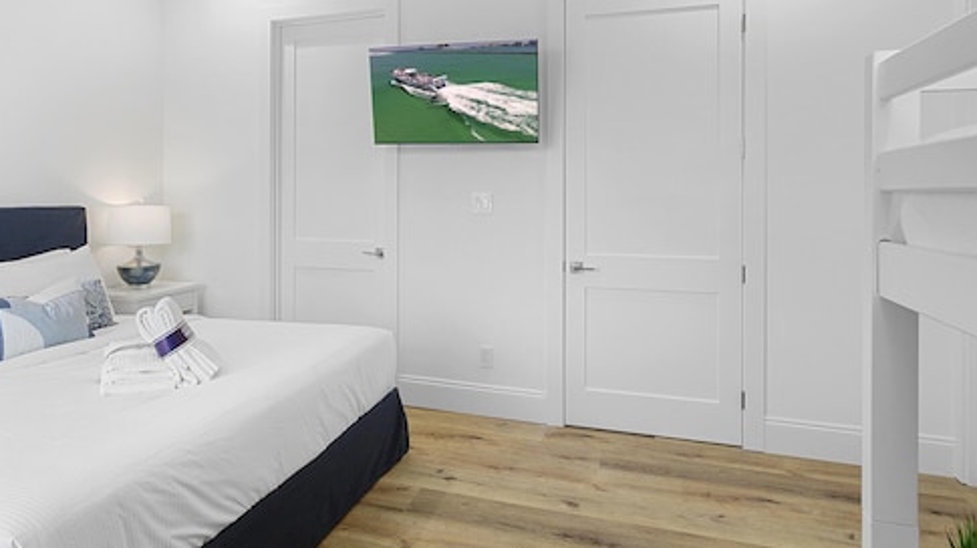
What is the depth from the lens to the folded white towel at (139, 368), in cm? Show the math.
Edges: (99, 377), (178, 377)
Real size parallel to the image plane ≈ 26.0 cm
Size in pixels = 178 − 99 = 79 px
Focal length ≈ 630 px
Depth = focal length × real size / size in pixels = 630 × 26.0 / 79 = 207.3 cm
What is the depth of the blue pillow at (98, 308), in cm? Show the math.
Edges: (93, 280), (103, 329)
Real size parallel to the image plane ≈ 23.6 cm
Size in pixels = √((103 − 93)² + (329 − 280)²) = 50 px
Depth = focal length × real size / size in pixels = 630 × 23.6 / 50 = 297.4 cm
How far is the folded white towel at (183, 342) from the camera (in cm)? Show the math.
Edges: (149, 306), (203, 383)
Real size parallel to the image plane ≈ 31.8 cm
Size in pixels = √((203 − 149)² + (383 − 306)²) = 94 px
Depth = focal length × real size / size in pixels = 630 × 31.8 / 94 = 213.1 cm
